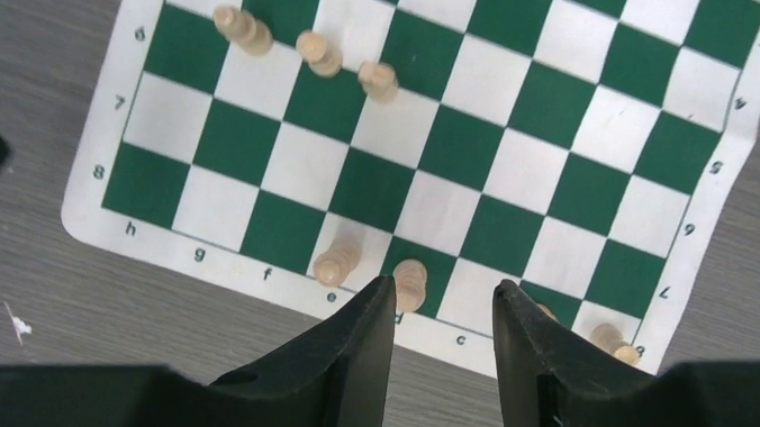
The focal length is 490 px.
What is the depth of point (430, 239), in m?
0.263
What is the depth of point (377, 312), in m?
0.113
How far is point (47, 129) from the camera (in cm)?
24.7
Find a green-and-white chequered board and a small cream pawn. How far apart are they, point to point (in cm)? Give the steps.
Green-and-white chequered board: at (541, 169), depth ≈ 26.1 cm
Small cream pawn: at (322, 55), depth ≈ 22.1 cm
Offset in the image plane ≈ 11.7 cm
Depth offset = 26.1 − 22.1 = 4.0 cm
Distance = √(offset in the image plane² + depth offset²) = √(11.7² + 4.0²) = 12.4 cm
